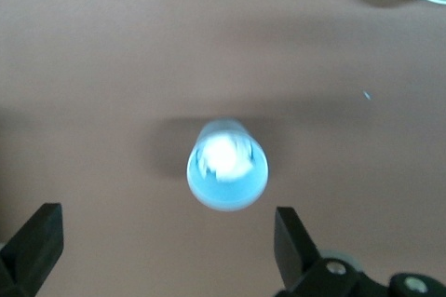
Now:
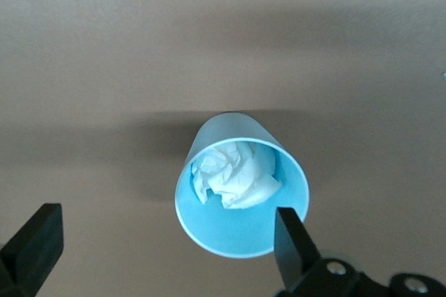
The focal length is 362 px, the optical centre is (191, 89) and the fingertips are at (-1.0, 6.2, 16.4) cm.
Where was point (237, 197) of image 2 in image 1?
[226, 174]
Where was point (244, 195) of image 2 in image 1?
[230, 173]
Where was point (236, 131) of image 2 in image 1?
[226, 128]
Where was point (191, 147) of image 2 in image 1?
[196, 143]
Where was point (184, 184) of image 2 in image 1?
[192, 164]
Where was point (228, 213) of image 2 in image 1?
[220, 185]
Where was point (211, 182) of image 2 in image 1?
[208, 165]
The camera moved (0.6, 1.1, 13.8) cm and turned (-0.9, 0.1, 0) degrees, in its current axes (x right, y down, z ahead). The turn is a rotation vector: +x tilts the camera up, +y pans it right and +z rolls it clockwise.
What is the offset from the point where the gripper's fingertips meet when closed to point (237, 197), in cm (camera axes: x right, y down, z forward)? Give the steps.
Match in image 1: (226, 174)
Lens distortion: small
Corrected for the turn = (226, 174) rotated by (0.9, -0.1, 0) degrees = (225, 168)
Shift in y = 168 - 197 = -29 px
Pixels from centre = 168 - 89 = 79 px
Depth = (focal length * move down - pixels from centre * move ahead) / shift = (362 * 1.1 - 79 * 13.8) / (-29) = (398.2 - 1090.2) / (-29) = -692 / (-29) = 23.9 cm
Right of the camera = (x - centre x) * depth / focal length = (237 - 191) * 23.9 / 362 = 3.0 cm
Down from the camera = (y - centre y) * depth / focal length = (197 - 89) * 23.9 / 362 = 7.1 cm
Offset = (right, down, depth) - fingertips = (3.0, 7.1, 23.9) - (-1.0, 6.2, 16.4) = (4.0, 0.9, 7.5) cm
Would closing now pinch that exact spot? no
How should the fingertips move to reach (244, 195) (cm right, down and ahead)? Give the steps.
Match in image 1: (230, 173)
Lens distortion: small
Corrected for the turn = (230, 173) rotated by (0.9, -0.1, 0) degrees = (229, 167)
Shift in y = 167 - 195 = -28 px
Pixels from centre = 167 - 89 = 78 px
Depth = (focal length * move down - pixels from centre * move ahead) / shift = (362 * 1.1 - 78 * 13.8) / (-28) = (398.2 - 1076.4) / (-28) = -678.2 / (-28) = 24.2 cm
Right of the camera = (x - centre x) * depth / focal length = (244 - 191) * 24.2 / 362 = 3.5 cm
Down from the camera = (y - centre y) * depth / focal length = (195 - 89) * 24.2 / 362 = 7.1 cm
Offset = (right, down, depth) - fingertips = (3.5, 7.1, 24.2) - (-1.0, 6.2, 16.4) = (4.5, 0.9, 7.8) cm
Would closing now pinch that exact spot? no
